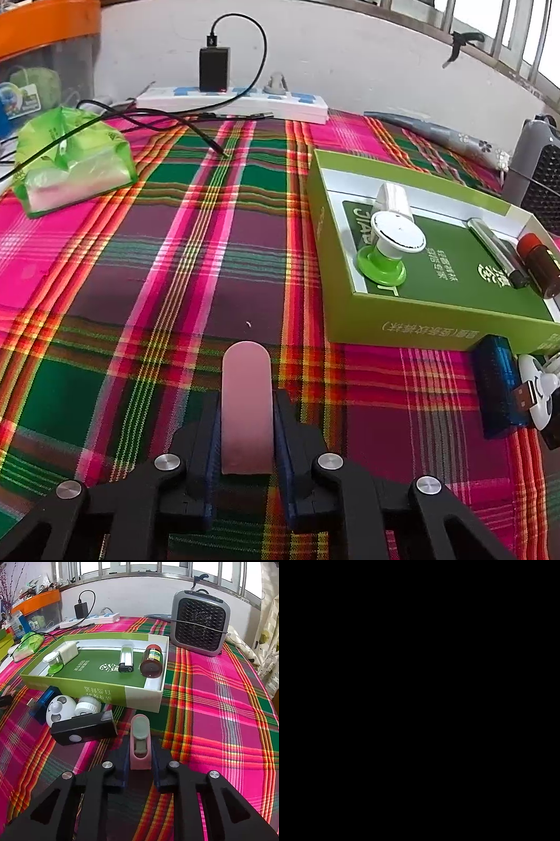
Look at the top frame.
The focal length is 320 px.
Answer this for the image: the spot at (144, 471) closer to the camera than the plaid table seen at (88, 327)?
Yep
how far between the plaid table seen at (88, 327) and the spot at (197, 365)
6.0 cm
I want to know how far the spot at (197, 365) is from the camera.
13.3 cm
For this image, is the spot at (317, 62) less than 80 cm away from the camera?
Yep
